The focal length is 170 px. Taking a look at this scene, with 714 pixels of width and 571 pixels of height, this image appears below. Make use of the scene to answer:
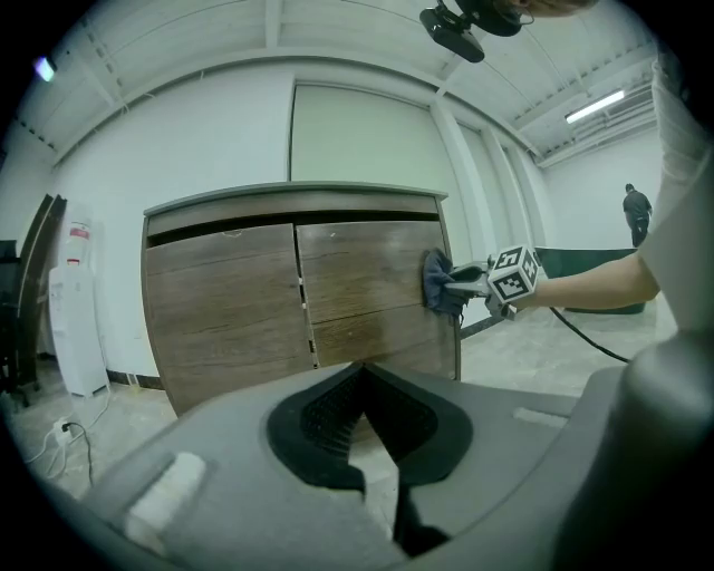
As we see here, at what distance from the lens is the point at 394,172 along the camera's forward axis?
118.0cm

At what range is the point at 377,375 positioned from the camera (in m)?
0.09

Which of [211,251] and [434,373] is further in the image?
[434,373]

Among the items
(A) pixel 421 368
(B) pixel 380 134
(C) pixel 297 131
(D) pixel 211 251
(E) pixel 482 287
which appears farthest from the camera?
(B) pixel 380 134

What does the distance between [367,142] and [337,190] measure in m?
1.24

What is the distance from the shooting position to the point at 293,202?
1.021 ft

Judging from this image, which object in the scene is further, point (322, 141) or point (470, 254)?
point (470, 254)

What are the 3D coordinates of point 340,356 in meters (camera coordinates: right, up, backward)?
(-0.034, -0.154, -0.327)

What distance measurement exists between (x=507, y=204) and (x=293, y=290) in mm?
2618

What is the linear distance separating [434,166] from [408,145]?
0.998 ft

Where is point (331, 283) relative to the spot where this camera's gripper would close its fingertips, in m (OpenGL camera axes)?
(-0.058, 0.049, -0.220)

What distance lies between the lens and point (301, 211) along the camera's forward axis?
0.32 meters

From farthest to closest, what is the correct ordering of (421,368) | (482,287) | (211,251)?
(421,368)
(482,287)
(211,251)

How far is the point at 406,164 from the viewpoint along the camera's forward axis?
1.21m

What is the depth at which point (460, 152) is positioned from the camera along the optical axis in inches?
48.39

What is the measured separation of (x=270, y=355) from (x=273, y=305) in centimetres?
10.1

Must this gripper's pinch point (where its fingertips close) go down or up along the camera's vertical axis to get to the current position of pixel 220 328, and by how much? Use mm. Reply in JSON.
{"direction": "down", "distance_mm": 38}

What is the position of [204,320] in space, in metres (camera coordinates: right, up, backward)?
(-0.298, -0.077, -0.257)

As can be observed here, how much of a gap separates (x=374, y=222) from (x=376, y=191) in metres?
0.08

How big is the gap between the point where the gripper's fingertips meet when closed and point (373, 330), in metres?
0.24

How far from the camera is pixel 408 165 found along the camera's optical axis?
1.22 meters

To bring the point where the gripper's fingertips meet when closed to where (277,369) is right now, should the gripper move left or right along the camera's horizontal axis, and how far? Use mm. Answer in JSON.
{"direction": "left", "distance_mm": 168}

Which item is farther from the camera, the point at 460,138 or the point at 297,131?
the point at 460,138

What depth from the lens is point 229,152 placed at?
713 mm

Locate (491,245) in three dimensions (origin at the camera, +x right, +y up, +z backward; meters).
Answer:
(1.189, 0.317, -1.240)

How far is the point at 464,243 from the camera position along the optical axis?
1332 millimetres

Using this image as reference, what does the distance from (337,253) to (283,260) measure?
4.18 inches
